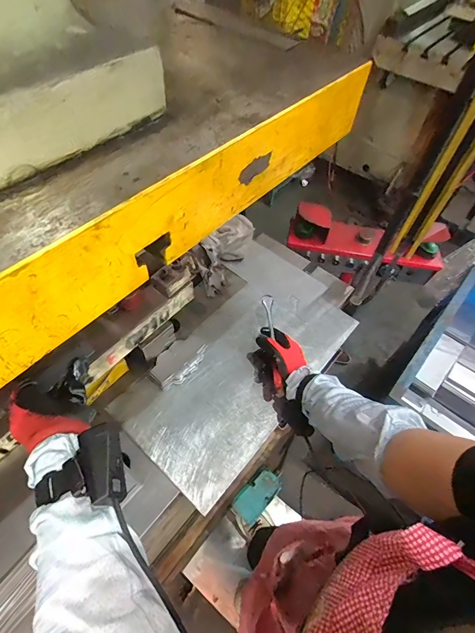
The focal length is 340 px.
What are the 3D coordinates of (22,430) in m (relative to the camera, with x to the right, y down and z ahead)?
(-0.227, 0.120, 0.358)

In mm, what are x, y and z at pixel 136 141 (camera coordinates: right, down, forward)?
(-89, -154, 298)

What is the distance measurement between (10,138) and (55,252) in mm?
85

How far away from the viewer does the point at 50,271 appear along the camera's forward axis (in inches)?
9.11

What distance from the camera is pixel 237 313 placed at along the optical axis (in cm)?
77.2

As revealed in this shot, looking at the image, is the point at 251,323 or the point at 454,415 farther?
the point at 454,415

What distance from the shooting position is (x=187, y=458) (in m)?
0.59

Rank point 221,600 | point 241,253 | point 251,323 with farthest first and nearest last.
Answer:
point 221,600 → point 241,253 → point 251,323

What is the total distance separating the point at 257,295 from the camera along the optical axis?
80.9cm

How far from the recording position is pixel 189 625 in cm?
108.3

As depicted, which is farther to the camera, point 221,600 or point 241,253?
point 221,600

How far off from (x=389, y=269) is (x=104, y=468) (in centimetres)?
128.0

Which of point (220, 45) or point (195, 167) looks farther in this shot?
point (220, 45)

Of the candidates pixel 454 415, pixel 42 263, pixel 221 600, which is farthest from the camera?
pixel 454 415

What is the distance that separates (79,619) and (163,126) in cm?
40.6

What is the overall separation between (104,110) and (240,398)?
0.52 m

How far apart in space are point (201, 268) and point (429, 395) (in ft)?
3.79

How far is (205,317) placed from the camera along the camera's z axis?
758 millimetres

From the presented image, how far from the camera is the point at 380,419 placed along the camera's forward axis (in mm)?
412

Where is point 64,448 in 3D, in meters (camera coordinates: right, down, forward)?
(-0.171, 0.130, 0.335)

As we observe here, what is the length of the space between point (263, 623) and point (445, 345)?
54.08 inches

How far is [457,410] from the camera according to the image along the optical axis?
137.3 cm

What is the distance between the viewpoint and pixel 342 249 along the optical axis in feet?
4.18
